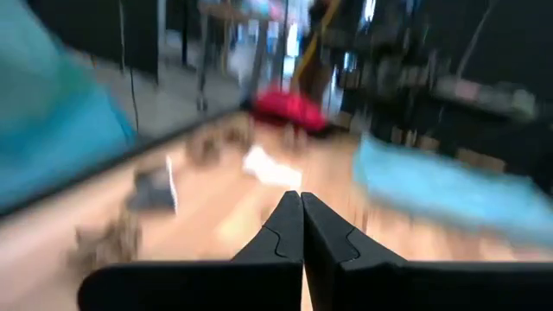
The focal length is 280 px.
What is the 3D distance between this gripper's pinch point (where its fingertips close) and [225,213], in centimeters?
23.8

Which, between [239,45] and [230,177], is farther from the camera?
[239,45]

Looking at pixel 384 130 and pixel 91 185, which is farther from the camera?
pixel 384 130

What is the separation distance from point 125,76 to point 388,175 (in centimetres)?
282.7

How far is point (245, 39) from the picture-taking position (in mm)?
2532

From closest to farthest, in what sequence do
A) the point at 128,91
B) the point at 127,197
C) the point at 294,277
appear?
the point at 294,277
the point at 127,197
the point at 128,91

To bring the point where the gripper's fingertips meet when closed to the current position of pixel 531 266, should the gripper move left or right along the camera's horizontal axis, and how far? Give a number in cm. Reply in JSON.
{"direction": "right", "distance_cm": 2.2}

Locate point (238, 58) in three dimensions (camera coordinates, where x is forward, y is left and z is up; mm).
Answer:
(2642, 386, 948)

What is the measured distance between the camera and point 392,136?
0.636 metres

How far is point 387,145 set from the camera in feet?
1.970

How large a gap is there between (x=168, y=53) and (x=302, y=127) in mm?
3401

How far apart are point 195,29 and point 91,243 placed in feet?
12.392

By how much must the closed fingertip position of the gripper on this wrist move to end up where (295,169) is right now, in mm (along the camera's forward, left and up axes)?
(338, -16, 1)

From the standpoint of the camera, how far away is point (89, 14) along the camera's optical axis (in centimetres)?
304.4

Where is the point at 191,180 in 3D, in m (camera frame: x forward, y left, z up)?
(0.373, 0.117, -0.029)

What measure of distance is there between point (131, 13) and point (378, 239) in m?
3.572

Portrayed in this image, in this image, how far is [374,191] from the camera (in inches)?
17.18

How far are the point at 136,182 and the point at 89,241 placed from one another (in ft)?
0.318

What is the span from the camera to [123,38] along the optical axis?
3.128m

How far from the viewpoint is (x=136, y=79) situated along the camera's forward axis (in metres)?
2.624

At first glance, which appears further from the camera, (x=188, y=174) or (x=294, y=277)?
(x=188, y=174)

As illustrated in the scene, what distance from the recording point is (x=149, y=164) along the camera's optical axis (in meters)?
0.381

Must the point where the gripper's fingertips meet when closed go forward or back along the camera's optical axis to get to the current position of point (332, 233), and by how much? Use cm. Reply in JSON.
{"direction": "back", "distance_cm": 3.8}

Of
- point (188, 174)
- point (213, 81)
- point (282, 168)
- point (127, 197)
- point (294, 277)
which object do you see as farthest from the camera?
point (213, 81)

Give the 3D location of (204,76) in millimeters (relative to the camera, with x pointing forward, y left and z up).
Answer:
(2816, 751, 828)

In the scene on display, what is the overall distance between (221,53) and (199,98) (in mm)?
526

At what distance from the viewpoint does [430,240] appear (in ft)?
1.201
